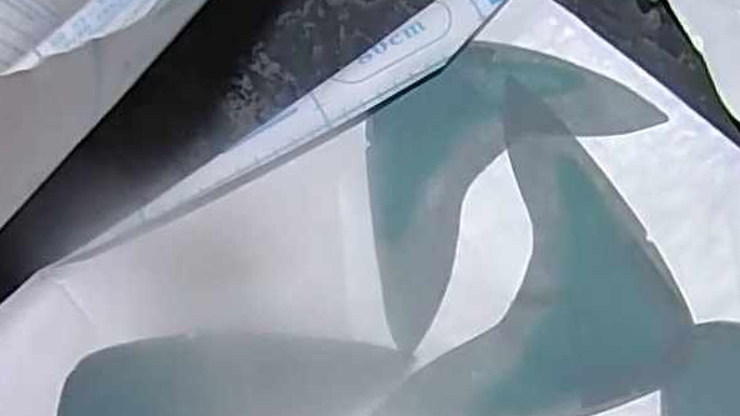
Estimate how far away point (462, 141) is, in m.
0.367
